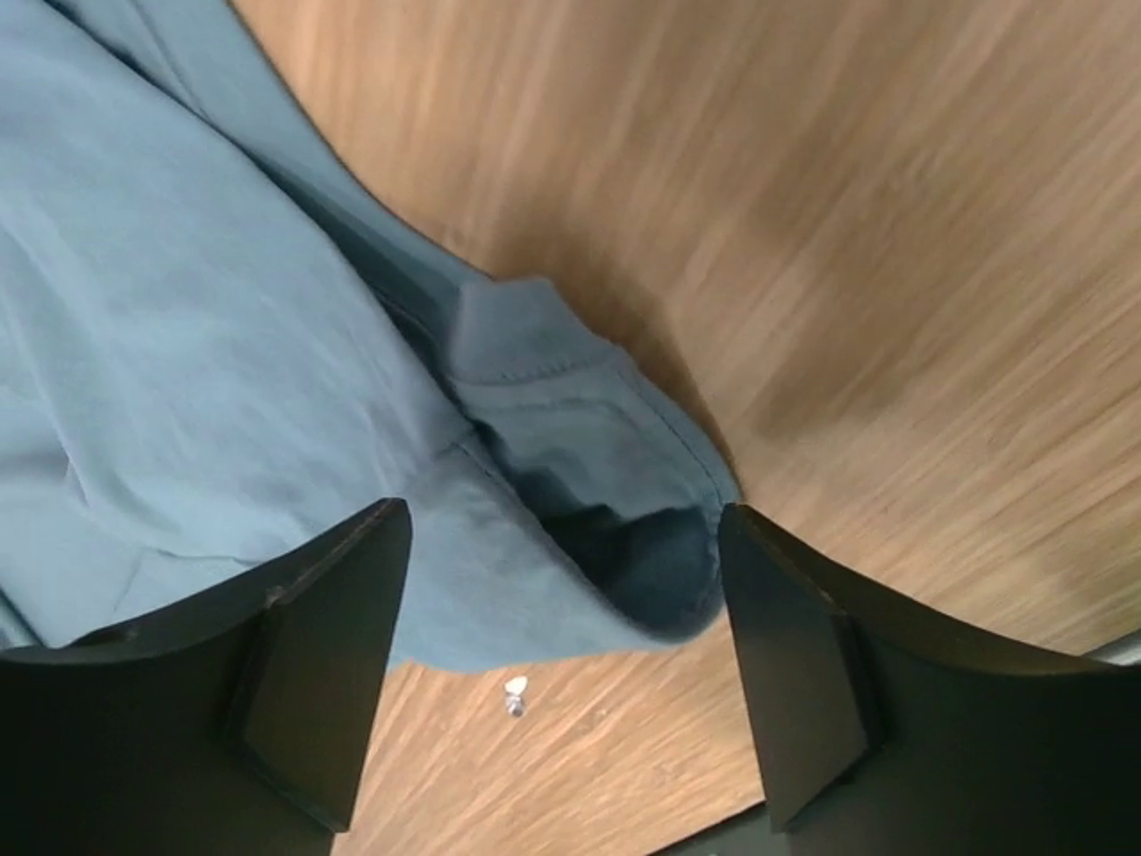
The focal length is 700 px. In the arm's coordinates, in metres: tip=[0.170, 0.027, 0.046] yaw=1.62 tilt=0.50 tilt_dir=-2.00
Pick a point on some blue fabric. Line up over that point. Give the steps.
Blue fabric: pixel (243, 357)
Going straight down, the gripper lands at: (582, 480)
Error right in the image ~ -0.106 m
Error up in the image ~ 0.002 m
Image right, in the arm's axes = (cos(yaw), sin(yaw)) = (cos(1.62), sin(1.62)) = (-0.049, 0.999)
Image up, in the arm's axes = (-sin(yaw), cos(yaw)) = (-0.999, -0.049)
Move = error right * image right + error up * image up = -0.106 * (-0.049, 0.999) + 0.002 * (-0.999, -0.049) = (0.003, -0.106) m
Goal = tip + move = (0.170, 0.027) + (0.003, -0.106) = (0.173, -0.079) m
Length of the move = sqrt(0.003**2 + (-0.106)**2) = 0.106 m
Already lined up (within 0.02 m)? 0.106 >= 0.02, so no
